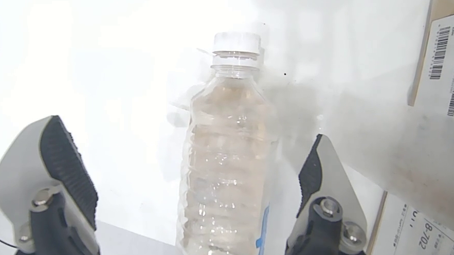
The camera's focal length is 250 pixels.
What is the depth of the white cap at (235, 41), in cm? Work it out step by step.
Actual size: about 2.9 cm
Edge pixels: (213, 41), (259, 43)
Apparent size = sqrt((259 - 213)^2 + (43 - 41)^2) = 46 px
Depth = focal length * actual size / apparent size = 250 * 2.9 / 46 = 15.8 cm
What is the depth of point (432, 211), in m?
0.137
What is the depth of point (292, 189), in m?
0.202
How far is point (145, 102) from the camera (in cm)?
20.9
